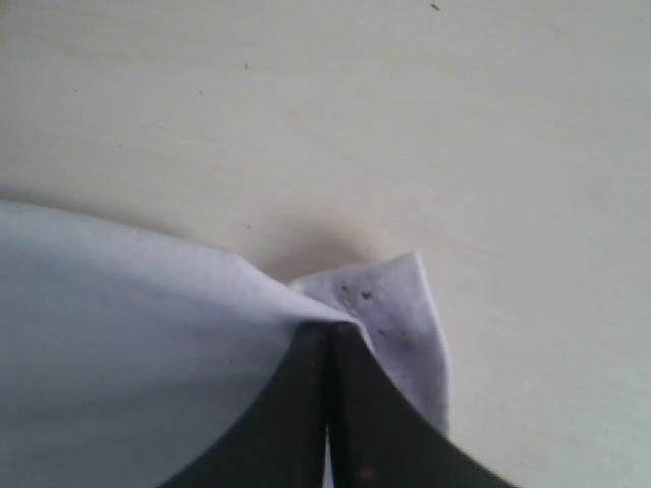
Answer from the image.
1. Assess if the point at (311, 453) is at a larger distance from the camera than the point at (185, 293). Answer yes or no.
No.
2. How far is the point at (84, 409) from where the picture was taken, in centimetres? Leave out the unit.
12.3
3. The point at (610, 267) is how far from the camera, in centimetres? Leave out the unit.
12.6
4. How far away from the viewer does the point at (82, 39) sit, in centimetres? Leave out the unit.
13.2
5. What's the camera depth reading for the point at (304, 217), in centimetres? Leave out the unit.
12.5
